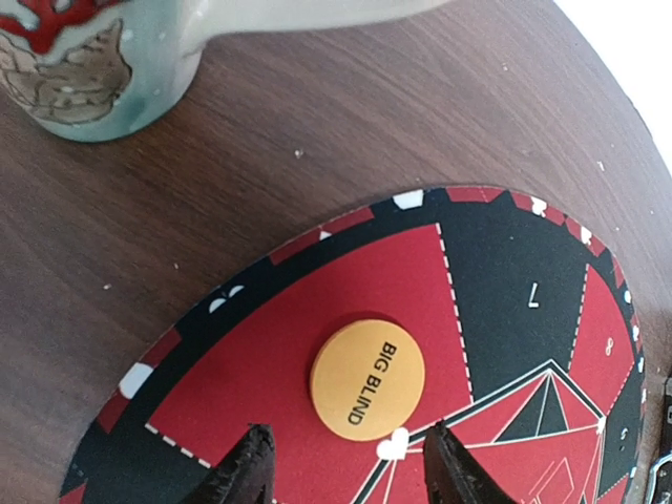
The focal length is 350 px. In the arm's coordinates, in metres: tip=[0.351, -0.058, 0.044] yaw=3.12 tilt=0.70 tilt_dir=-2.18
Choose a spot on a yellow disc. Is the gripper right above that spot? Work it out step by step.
Yellow disc: at (368, 377)
Going straight down, the gripper lands at: (315, 415)
Error right in the picture ~ 0.022 m
Error up in the picture ~ 0.012 m
Picture right, in the arm's axes = (cos(yaw), sin(yaw)) = (cos(3.12), sin(3.12)) = (-1.000, 0.022)
Picture up, in the arm's axes = (-sin(yaw), cos(yaw)) = (-0.022, -1.000)
Move = error right * picture right + error up * picture up = 0.022 * (-1.000, 0.022) + 0.012 * (-0.022, -1.000) = (-0.022, -0.012) m
Goal = tip + move = (0.351, -0.058) + (-0.022, -0.012) = (0.329, -0.070) m
Distance to move = sqrt((-0.022)**2 + (-0.012)**2) = 0.025 m
Lined up (within 0.02 m)? 0.025 >= 0.02, so no
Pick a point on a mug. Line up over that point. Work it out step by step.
Mug: at (97, 68)
Going straight down, the gripper lands at: (315, 415)
Error right in the picture ~ -0.073 m
Error up in the picture ~ 0.094 m
Picture right, in the arm's axes = (cos(yaw), sin(yaw)) = (cos(3.12), sin(3.12)) = (-1.000, 0.022)
Picture up, in the arm's axes = (-sin(yaw), cos(yaw)) = (-0.022, -1.000)
Move = error right * picture right + error up * picture up = -0.073 * (-1.000, 0.022) + 0.094 * (-0.022, -1.000) = (0.071, -0.096) m
Goal = tip + move = (0.351, -0.058) + (0.071, -0.096) = (0.422, -0.154) m
Distance to move = sqrt(0.071**2 + (-0.096)**2) = 0.119 m
Lined up already (within 0.02 m)? 0.119 >= 0.02, so no
